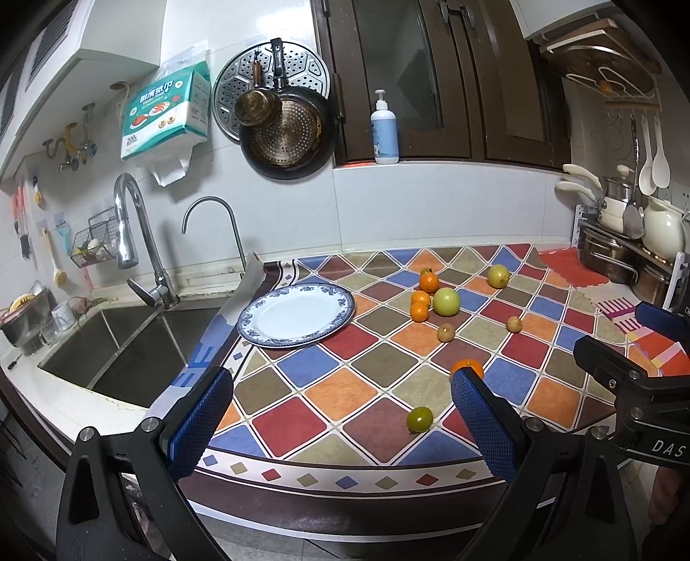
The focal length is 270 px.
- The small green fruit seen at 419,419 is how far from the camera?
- 232 mm
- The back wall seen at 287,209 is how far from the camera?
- 593 mm
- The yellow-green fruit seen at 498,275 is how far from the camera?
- 456 mm
